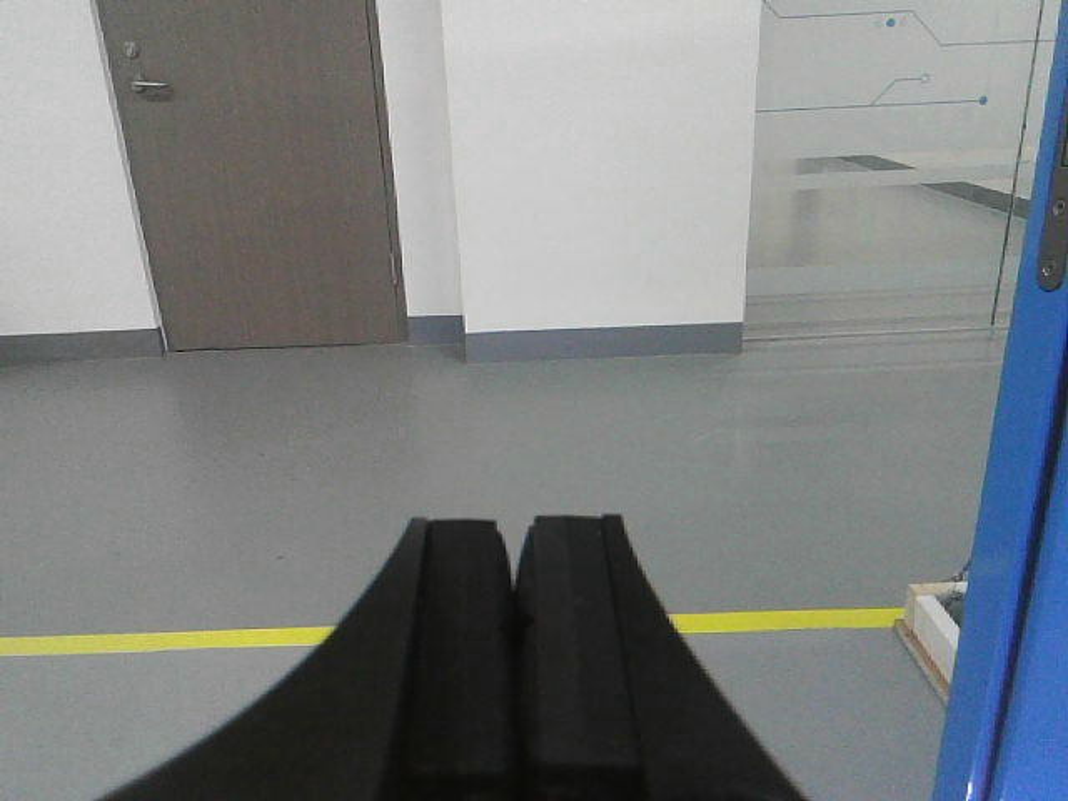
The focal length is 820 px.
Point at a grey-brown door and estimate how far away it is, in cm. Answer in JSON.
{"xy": [251, 169], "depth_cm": 291.7}
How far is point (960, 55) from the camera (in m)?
2.653
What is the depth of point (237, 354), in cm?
309.6
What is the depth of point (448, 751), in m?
0.079
